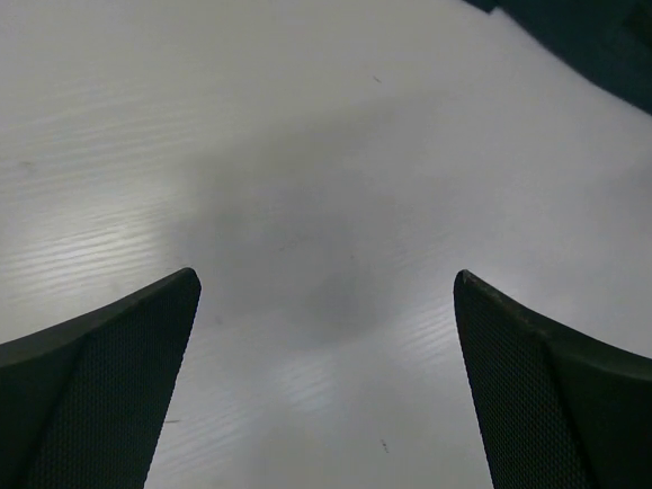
[INFO] the shorts at x=589, y=20 distance (gripper tips): 31.8 centimeters
